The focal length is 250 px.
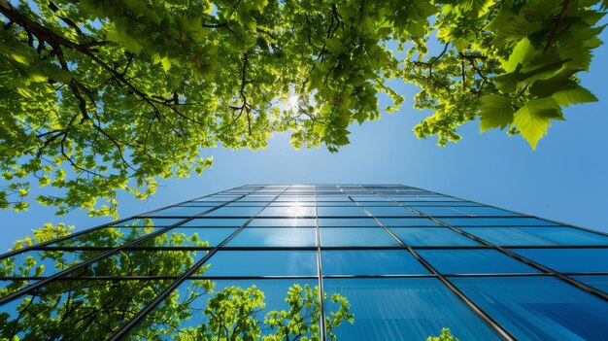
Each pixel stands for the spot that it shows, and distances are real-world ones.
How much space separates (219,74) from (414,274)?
701cm

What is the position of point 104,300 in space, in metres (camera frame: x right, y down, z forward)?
(-2.92, 1.91, 3.69)

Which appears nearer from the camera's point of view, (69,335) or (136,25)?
(136,25)

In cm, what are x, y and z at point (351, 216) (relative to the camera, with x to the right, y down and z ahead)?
(152, 148, 814)

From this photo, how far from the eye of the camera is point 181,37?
6.73 ft

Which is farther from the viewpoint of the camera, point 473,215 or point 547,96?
point 473,215

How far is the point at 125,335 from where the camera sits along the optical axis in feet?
9.86

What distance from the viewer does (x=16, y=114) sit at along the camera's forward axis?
22.6 ft

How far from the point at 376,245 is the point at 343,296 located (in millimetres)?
1998

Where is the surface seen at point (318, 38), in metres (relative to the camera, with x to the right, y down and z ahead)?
(0.38, -3.55, 6.76)

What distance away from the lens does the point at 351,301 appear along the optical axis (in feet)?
12.2

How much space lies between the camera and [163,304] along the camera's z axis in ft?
11.6

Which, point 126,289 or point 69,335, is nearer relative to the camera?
point 69,335

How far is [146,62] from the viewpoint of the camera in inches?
262

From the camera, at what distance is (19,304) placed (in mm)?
3455

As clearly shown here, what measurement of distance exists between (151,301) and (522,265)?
630cm

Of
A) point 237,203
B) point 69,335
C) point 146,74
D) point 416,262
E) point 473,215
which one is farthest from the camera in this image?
point 237,203

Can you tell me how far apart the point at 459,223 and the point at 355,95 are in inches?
260

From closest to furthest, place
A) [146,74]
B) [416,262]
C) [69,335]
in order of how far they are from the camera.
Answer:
[69,335] → [416,262] → [146,74]

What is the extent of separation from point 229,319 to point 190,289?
855 millimetres

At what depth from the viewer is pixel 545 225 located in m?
6.94

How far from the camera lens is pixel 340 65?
2.15 m

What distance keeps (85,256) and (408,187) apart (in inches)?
615
